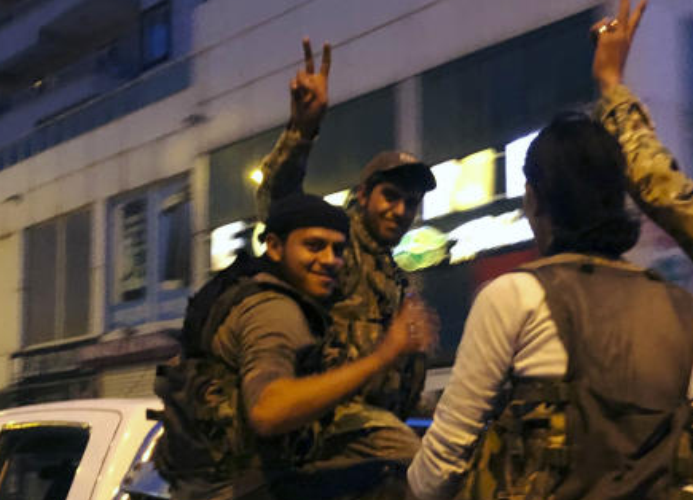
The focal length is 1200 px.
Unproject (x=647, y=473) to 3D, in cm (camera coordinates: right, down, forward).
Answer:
(53, 39, 206)

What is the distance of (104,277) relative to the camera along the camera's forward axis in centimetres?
2306

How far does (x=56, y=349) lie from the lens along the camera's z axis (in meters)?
24.2

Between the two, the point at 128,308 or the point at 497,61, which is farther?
the point at 128,308

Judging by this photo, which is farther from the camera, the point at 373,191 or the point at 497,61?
the point at 497,61

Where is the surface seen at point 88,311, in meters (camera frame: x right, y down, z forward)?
(-4.88, 1.20, 23.55)

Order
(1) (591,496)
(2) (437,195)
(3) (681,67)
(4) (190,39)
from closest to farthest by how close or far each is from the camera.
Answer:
(1) (591,496) < (3) (681,67) < (2) (437,195) < (4) (190,39)

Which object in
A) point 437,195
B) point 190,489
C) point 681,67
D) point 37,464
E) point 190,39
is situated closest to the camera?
point 190,489

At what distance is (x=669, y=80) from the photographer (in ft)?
42.4

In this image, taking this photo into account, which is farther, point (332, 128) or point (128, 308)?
point (128, 308)

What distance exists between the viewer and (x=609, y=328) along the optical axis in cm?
213

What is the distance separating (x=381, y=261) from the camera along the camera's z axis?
3.80m

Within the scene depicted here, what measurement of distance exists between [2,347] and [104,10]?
10689 millimetres

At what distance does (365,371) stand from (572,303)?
554 mm

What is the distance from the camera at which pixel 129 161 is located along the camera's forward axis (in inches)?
881

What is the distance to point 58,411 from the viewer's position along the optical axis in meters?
3.70

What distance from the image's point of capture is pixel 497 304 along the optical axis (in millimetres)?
2178

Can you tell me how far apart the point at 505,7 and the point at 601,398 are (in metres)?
13.0

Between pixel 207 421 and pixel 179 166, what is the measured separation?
18187 mm

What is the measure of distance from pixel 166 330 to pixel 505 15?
28.2ft

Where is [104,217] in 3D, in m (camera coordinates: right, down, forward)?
(-4.45, -0.57, 23.08)

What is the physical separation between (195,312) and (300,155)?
1.06 metres

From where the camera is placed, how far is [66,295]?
24298 millimetres
